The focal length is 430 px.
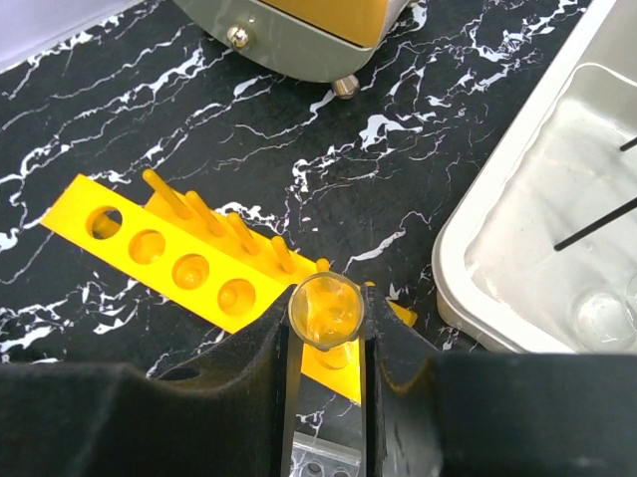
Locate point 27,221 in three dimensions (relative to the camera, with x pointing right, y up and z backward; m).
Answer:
(-0.242, 0.014, -0.379)

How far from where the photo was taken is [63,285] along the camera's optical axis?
35.9cm

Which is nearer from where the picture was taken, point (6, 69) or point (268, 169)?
point (268, 169)

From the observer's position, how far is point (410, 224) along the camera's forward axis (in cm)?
35.5

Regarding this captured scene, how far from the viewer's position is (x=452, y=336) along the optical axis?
12.73 inches

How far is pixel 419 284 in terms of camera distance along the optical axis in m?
0.34

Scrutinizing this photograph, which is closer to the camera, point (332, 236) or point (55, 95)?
point (332, 236)

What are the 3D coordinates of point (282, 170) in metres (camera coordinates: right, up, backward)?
(-0.030, 0.058, -0.378)

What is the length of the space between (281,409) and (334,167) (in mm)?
299

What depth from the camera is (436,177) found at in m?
0.37

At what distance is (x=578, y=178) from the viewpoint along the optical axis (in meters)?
0.35

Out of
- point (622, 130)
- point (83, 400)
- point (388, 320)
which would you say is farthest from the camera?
point (622, 130)

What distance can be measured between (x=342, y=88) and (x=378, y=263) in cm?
15.9

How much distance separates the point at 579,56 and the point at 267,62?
0.24 meters

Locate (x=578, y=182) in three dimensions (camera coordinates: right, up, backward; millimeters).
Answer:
(225, 48, -354)

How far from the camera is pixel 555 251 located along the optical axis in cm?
33.7

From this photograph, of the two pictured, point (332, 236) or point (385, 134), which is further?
point (385, 134)

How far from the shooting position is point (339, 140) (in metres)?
0.38

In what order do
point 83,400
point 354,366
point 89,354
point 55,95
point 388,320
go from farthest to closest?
1. point 55,95
2. point 89,354
3. point 354,366
4. point 388,320
5. point 83,400

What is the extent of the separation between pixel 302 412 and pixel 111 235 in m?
0.18

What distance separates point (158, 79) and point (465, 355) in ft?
1.46

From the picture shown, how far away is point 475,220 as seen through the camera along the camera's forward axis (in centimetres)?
20.0

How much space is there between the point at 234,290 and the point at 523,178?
26.0cm
